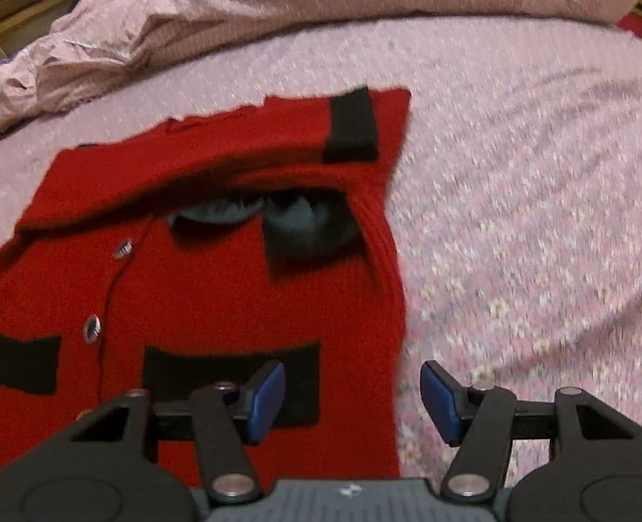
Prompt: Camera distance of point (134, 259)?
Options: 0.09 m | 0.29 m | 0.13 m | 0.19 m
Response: 0.29 m

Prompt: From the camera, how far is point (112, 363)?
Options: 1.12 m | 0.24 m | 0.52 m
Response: 0.24 m

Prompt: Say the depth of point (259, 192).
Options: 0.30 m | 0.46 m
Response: 0.30 m

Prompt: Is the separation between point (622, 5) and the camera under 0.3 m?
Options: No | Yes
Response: No

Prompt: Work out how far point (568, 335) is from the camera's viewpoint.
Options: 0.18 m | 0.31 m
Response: 0.18 m

